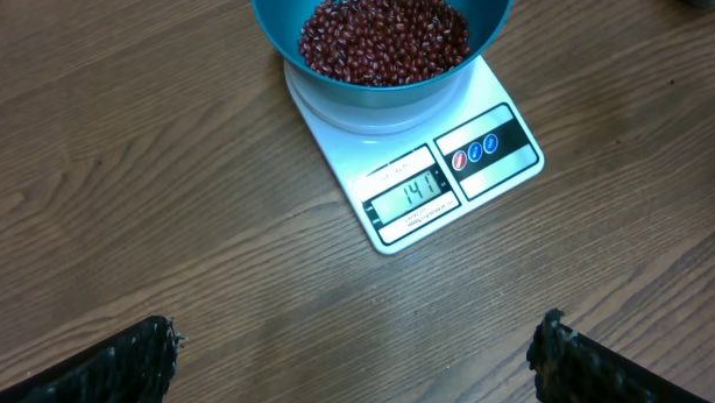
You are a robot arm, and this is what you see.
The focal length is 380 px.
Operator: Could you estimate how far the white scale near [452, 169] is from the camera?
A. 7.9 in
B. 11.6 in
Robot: B
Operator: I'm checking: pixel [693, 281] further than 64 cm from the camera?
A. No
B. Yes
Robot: A
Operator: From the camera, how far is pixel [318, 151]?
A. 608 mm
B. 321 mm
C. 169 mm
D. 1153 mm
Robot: B
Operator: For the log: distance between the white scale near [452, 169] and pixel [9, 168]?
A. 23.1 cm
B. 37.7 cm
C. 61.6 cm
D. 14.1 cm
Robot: B
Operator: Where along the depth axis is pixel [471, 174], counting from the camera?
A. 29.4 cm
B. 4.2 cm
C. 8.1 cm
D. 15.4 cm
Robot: A
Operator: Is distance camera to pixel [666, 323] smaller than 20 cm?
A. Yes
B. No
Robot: B
